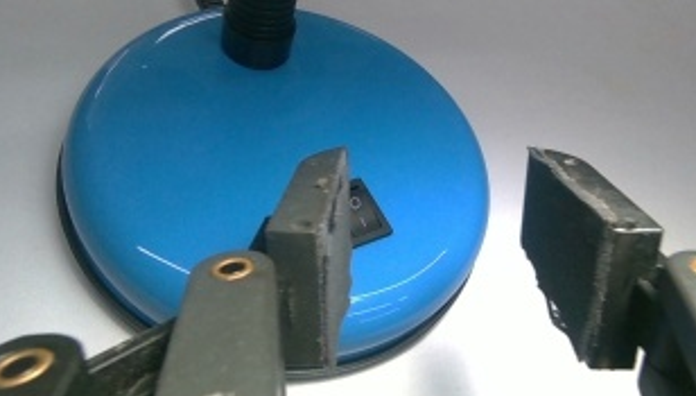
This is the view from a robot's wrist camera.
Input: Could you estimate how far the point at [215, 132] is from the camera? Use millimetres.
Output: About 151 mm.
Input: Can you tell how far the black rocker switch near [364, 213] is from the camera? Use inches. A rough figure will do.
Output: About 6 in.
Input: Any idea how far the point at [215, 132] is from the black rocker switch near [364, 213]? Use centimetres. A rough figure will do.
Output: About 5 cm.
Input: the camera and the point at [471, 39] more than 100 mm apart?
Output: Yes.
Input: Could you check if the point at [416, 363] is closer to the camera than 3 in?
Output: No.
